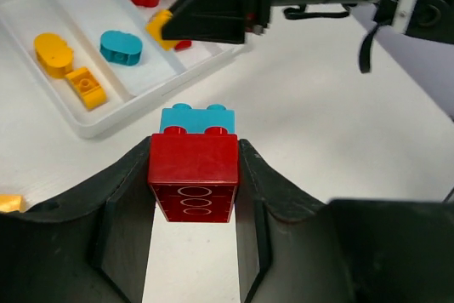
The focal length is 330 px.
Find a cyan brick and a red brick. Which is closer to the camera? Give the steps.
Cyan brick: pixel (198, 119), depth ≈ 13.7 cm
Red brick: pixel (193, 168), depth ≈ 11.2 cm
Compare the depths: 11.2 < 13.7
Answer: red brick
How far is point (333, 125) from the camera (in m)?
0.589
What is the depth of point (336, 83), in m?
0.642
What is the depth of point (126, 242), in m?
0.091
